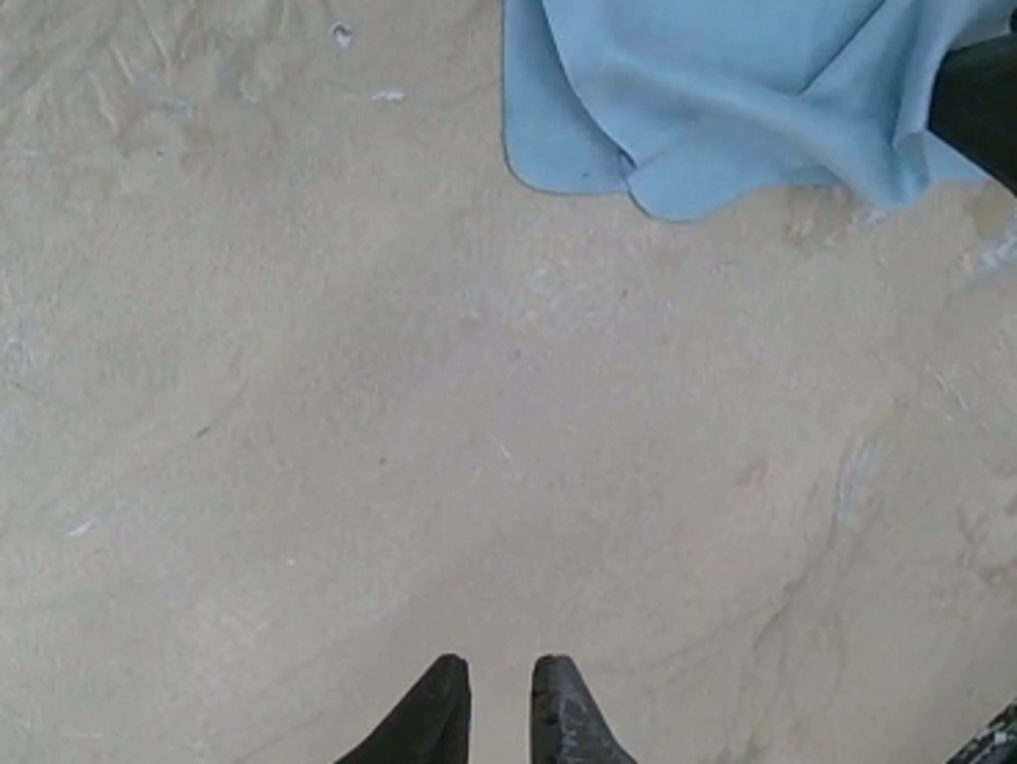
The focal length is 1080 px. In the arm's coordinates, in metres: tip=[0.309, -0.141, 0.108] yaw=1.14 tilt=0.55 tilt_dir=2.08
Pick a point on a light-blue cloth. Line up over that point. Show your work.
Light-blue cloth: at (698, 53)
Going straight down, the gripper lands at: (370, 459)
Error right in the image ≈ 0.071 m
Error up in the image ≈ 0.081 m
Image right, in the arm's axes = (cos(yaw), sin(yaw)) = (cos(1.14), sin(1.14)) = (0.418, 0.909)
Image up, in the arm's axes = (-sin(yaw), cos(yaw)) = (-0.909, 0.418)
Move = error right × image right + error up × image up = 0.071 × (0.418, 0.909) + 0.081 × (-0.909, 0.418) = (-0.044, 0.098) m
New position = tip + move = (0.309, -0.141) + (-0.044, 0.098) = (0.265, -0.043) m
Distance to move = √((-0.044)² + 0.098²) = 0.107 m
Lined up to begin with (within 0.02 m)? 0.107 ≥ 0.02, so no
